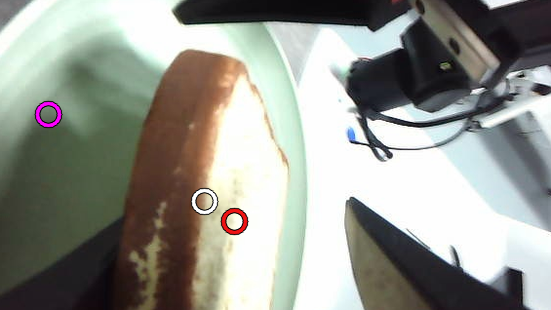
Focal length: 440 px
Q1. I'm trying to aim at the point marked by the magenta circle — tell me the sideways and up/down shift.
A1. 6 cm left and 2 cm up.

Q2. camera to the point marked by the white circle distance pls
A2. 8 cm.

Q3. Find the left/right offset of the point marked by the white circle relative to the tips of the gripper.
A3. 1 cm left.

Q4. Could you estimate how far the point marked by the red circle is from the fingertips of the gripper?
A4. 3 cm.

